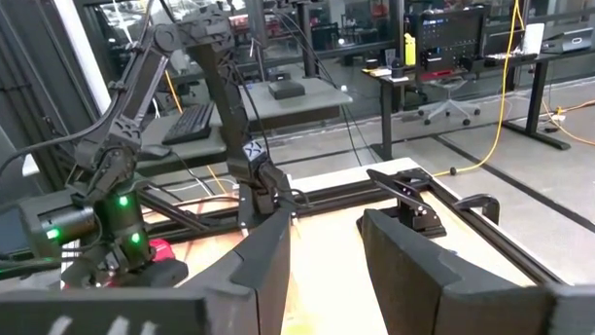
**Estimate depth: the surface at (190, 18).
1. 13 centimeters 2. 90 centimeters 3. 24 centimeters 4. 47 centimeters**
4

**Tell me how far into the scene the surface at (358, 320) sits, measured from the camera.
1. 26 centimeters 2. 16 centimeters 3. 71 centimeters 4. 43 centimeters**
4

**how far between the surface at (47, 74) and the surface at (376, 44)
1. 476 centimeters 2. 309 centimeters 3. 1132 centimeters 4. 734 centimeters**
2

**Tell me the distance from the viewpoint to the surface at (47, 74).
1. 438 centimeters 2. 246 centimeters**
2

**Tell me how far into the scene the surface at (376, 44) sits, measured from the camera.
1. 194 centimeters 2. 348 centimeters**
2

